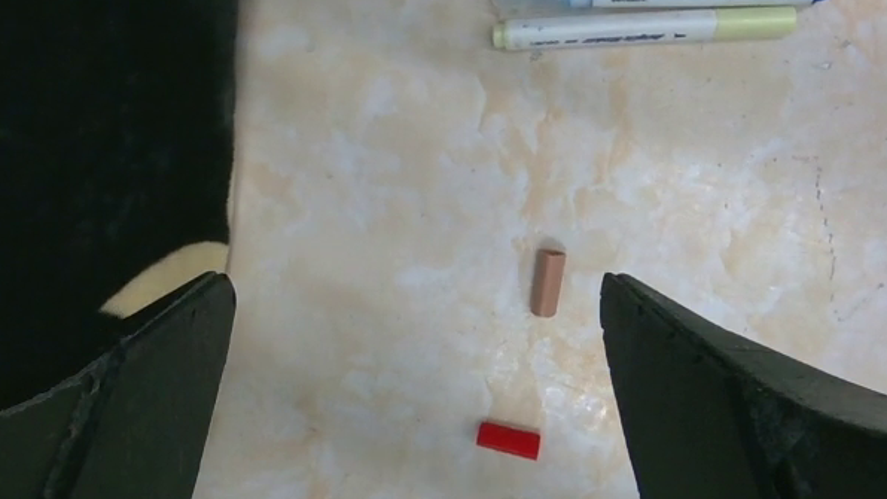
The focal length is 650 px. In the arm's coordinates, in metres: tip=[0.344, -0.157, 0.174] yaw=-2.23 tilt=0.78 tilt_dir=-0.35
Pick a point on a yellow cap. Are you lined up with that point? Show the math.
Yellow cap: at (759, 23)
Going straight down, the gripper lands at: (514, 205)
Error right in the picture ≈ 0.099 m
Error up in the picture ≈ 0.080 m
Picture right, in the arm's axes = (cos(yaw), sin(yaw)) = (cos(-2.23), sin(-2.23)) = (-0.612, -0.790)
Picture up, in the arm's axes = (-sin(yaw), cos(yaw)) = (0.790, -0.612)
Move = error right × picture right + error up × picture up = 0.099 × (-0.612, -0.790) + 0.080 × (0.790, -0.612) = (0.003, -0.127) m
Target = tip + move = (0.344, -0.157) + (0.003, -0.127) = (0.347, -0.284) m
Length of the move = √(0.003² + (-0.127)²) = 0.127 m
Lined up (within 0.02 m)? 0.127 ≥ 0.02, so no
